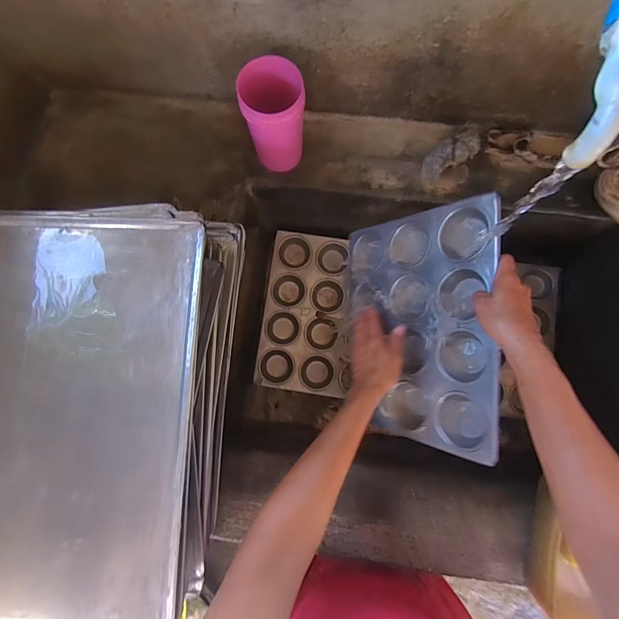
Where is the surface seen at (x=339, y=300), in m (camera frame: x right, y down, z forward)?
(0.066, -0.021, 0.724)

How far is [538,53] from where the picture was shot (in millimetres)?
423

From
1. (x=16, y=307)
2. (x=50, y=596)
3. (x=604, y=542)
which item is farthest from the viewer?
(x=16, y=307)

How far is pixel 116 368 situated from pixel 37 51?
53.1cm

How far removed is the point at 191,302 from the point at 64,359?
0.534 feet

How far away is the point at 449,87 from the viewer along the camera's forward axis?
19.42 inches

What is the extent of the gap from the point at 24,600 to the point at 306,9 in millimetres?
735

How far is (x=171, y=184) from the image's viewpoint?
1.831 ft

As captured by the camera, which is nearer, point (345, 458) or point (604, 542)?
point (604, 542)

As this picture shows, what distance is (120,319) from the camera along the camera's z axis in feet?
1.267

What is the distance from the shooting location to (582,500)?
30.4 centimetres

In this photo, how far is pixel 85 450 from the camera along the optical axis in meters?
0.372

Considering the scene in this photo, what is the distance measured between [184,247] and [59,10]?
0.391m

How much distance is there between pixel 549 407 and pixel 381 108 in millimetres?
501

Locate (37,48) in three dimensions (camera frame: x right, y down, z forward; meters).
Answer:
(-0.422, -0.406, 0.514)

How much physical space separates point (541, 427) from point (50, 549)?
0.527 m

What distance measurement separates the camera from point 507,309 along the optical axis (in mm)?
366

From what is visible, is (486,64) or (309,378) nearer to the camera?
(486,64)

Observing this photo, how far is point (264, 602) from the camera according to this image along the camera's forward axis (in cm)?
26.7

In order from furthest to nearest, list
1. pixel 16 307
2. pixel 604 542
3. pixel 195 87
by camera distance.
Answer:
pixel 195 87 > pixel 16 307 > pixel 604 542

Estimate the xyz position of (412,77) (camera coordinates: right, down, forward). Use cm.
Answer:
(15.2, -34.2, 48.7)

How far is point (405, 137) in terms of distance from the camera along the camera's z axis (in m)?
0.565

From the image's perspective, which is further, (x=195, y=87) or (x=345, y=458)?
(x=195, y=87)
